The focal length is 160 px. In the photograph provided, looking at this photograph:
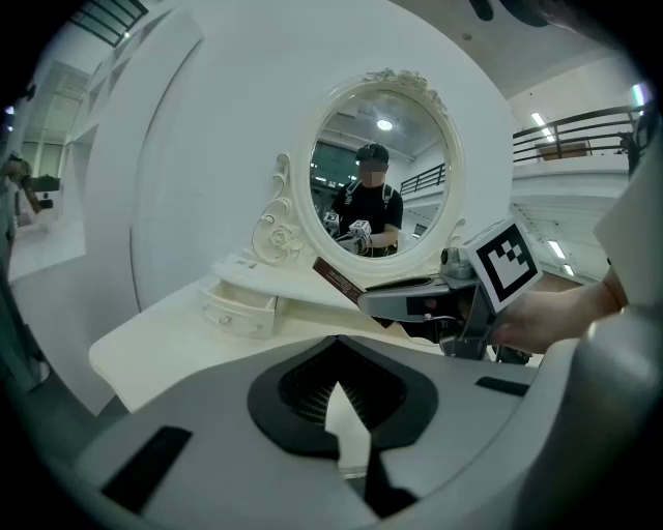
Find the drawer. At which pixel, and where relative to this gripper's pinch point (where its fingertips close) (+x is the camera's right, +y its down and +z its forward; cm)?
[240,307], offset (-18.4, 3.3, 15.8)

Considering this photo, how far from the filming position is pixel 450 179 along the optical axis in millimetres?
423

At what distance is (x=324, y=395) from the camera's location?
0.293ft

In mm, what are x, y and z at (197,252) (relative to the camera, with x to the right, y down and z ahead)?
(-481, -38, 453)

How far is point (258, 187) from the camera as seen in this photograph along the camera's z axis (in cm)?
40.9

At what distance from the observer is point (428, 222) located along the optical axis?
0.468m

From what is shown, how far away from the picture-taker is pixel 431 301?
0.137m

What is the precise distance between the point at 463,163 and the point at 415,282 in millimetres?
521

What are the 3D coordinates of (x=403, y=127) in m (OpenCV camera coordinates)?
(0.236, -0.453, 0.399)

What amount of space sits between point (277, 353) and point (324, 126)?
1.807 feet

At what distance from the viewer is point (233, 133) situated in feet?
1.197

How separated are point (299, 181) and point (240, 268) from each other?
280 millimetres

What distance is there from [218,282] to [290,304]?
0.695 feet

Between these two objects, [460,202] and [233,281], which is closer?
[233,281]

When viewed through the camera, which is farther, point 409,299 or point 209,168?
point 209,168

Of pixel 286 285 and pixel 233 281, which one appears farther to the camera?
pixel 286 285

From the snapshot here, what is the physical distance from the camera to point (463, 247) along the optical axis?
11.1 centimetres

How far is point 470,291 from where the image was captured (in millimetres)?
112
